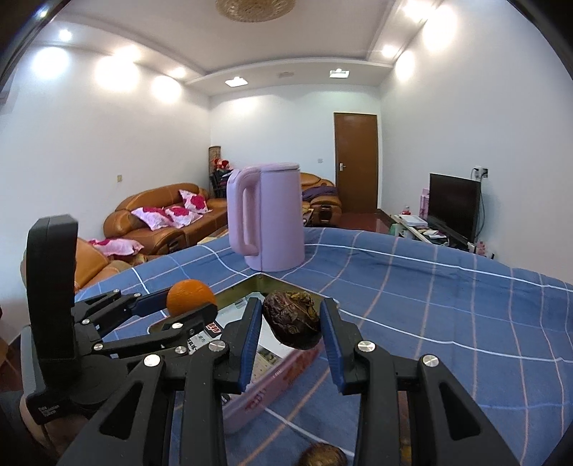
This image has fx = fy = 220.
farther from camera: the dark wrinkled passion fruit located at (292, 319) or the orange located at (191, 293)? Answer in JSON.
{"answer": "orange"}
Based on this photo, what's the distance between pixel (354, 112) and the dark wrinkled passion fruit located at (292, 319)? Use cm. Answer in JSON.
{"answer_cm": 465.3}
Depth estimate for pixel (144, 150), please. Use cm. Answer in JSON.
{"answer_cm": 242.0}
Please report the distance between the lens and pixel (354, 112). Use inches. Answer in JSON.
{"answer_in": 144.3}
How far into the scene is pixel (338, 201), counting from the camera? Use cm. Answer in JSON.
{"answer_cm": 336.6}
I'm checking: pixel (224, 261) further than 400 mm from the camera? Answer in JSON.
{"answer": true}
